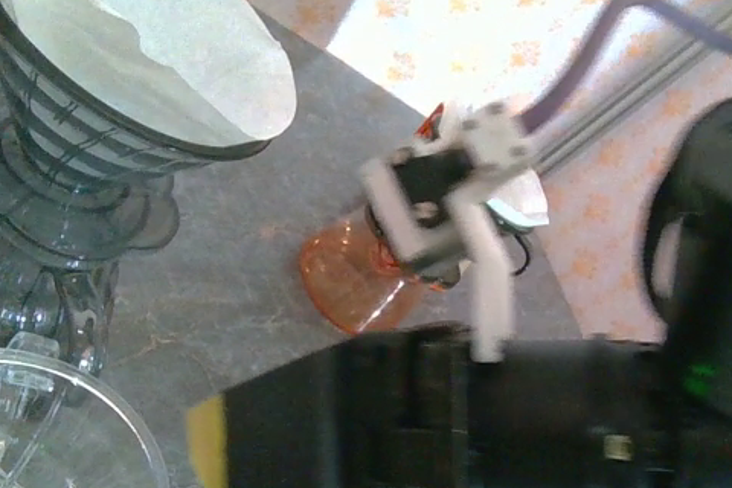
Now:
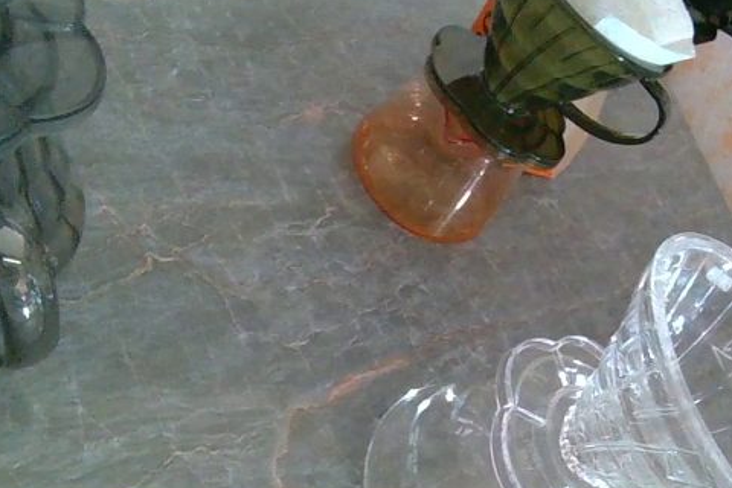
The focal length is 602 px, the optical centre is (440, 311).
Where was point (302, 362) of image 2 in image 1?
hidden
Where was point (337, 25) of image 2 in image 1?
[283, 163]
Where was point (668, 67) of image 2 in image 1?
[532, 228]
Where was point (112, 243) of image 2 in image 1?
[126, 326]
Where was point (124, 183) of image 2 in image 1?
[133, 281]
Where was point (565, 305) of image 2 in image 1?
hidden
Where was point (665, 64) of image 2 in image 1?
[530, 226]
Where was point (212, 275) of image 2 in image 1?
[198, 354]
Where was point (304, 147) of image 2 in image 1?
[261, 258]
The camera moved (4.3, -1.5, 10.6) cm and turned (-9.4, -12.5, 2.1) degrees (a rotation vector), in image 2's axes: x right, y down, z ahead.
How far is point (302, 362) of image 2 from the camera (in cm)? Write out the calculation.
Match in image 1: hidden, so can't triangulate
Depth: about 29.2 cm
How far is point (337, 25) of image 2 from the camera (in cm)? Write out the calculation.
Match in image 1: (283, 163)
Lens distortion: small
With the camera's turn undone = (283, 163) rotated by (9.4, 12.5, -2.1) degrees = (406, 63)
Shift in x = 406 - 337 = 69 px
Pixels from centre = 406 - 440 = -34 px
Depth = (focal length * move right - pixels from centre * move ahead) / shift = (602 * 4.3 - (-34) * 10.6) / 69 = (2588.6 - (-360.4)) / 69 = 2949 / 69 = 42.7 cm
